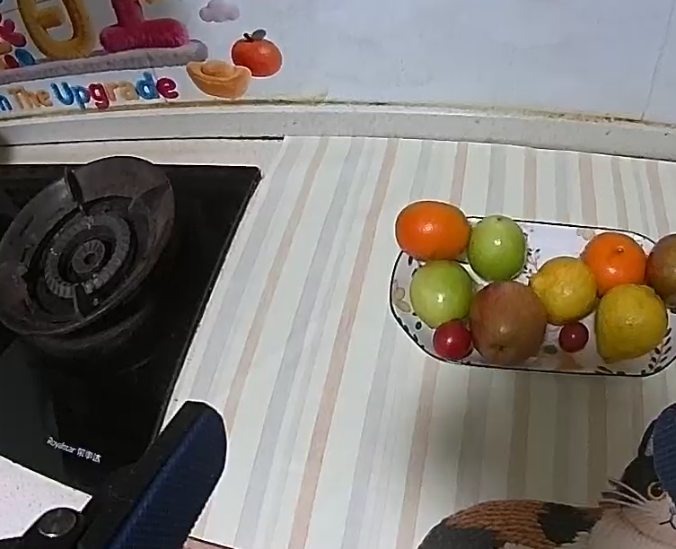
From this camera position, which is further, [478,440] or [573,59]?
[573,59]

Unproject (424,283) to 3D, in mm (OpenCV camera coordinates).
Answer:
(70, 8, 448)

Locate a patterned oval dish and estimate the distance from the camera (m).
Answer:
[671,354], 0.395 m

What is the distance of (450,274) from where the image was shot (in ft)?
1.47

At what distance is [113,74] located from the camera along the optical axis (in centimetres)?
66.4

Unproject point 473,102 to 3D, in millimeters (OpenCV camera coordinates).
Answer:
(149, -194, 585)

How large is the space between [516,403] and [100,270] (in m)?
0.44

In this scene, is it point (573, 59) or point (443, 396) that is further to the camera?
point (573, 59)

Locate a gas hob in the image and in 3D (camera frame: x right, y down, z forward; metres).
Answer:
(74, 258), at (-0.305, -0.015, 0.585)

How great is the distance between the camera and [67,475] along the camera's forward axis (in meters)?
0.45

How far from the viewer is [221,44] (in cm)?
59.3

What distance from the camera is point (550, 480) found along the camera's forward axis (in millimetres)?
384

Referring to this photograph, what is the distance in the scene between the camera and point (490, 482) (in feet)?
1.29

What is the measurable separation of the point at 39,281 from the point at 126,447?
0.785 ft

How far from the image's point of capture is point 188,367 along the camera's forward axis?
0.50 meters

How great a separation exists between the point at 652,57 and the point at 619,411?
0.36m

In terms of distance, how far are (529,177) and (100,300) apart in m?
0.48

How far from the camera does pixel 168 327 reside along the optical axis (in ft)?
1.73

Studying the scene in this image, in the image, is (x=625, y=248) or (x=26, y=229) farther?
(x=26, y=229)
